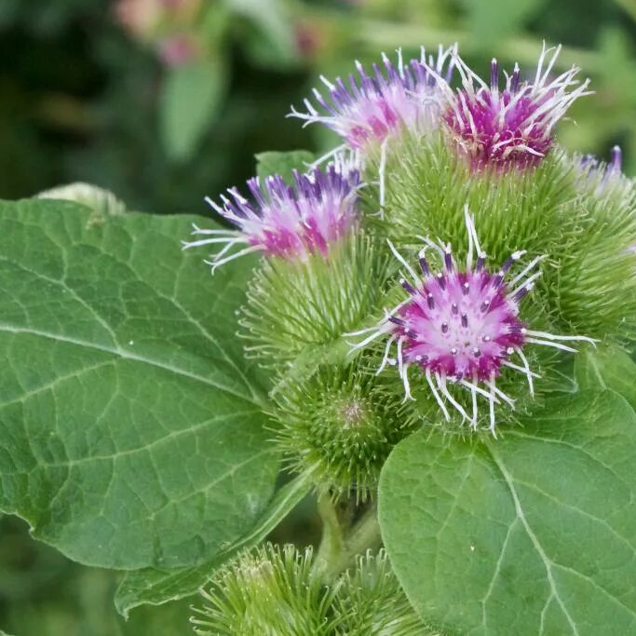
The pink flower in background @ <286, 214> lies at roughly 19.8 cm from the camera.
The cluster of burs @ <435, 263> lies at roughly 19.1 cm from the camera.
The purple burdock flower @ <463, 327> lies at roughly 18.3 cm from the camera.
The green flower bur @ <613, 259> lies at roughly 19.6 cm from the camera.
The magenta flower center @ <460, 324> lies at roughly 18.3 cm from the camera.
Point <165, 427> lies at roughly 19.3 cm from the camera.
